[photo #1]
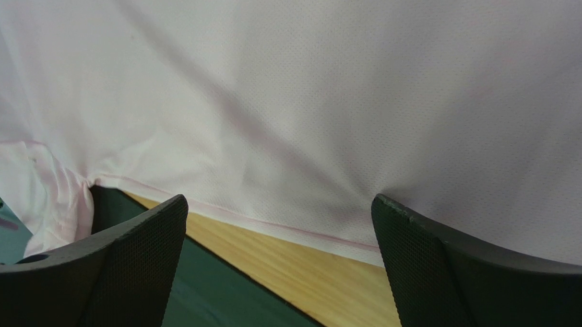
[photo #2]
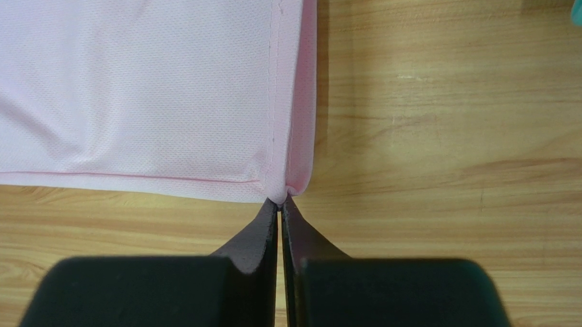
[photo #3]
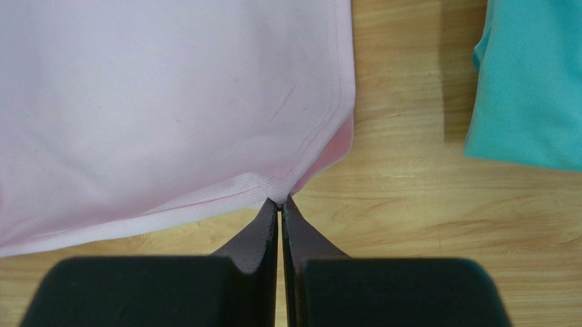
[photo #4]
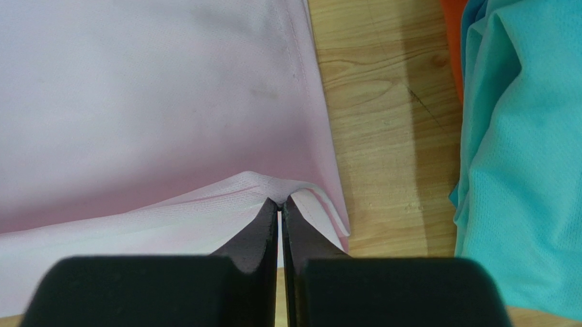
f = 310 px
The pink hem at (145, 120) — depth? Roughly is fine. 218 millimeters
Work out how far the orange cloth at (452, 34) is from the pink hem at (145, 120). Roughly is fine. 206 millimeters
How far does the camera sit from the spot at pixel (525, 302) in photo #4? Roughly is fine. 186 millimeters
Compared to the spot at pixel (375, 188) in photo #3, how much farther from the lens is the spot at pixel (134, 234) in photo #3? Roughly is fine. 46 millimeters
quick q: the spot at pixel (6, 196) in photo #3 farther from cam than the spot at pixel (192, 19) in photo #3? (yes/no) yes
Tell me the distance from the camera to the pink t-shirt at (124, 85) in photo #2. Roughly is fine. 163 millimeters
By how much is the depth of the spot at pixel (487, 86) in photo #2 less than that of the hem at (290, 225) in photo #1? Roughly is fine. 49 millimeters
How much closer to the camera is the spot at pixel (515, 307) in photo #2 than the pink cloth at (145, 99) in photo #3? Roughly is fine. 90 millimeters
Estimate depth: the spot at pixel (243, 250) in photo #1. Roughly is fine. 206 millimeters
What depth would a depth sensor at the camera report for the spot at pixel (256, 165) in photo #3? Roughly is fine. 247 millimeters
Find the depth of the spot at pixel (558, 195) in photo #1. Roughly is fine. 120 millimeters
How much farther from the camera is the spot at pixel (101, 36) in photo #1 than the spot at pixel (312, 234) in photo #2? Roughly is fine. 107 millimeters
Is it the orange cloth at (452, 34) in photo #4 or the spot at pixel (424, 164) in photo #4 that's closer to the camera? the orange cloth at (452, 34) in photo #4
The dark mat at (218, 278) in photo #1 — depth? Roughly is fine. 226 millimeters
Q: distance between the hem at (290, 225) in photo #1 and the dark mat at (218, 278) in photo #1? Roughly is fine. 85 millimeters
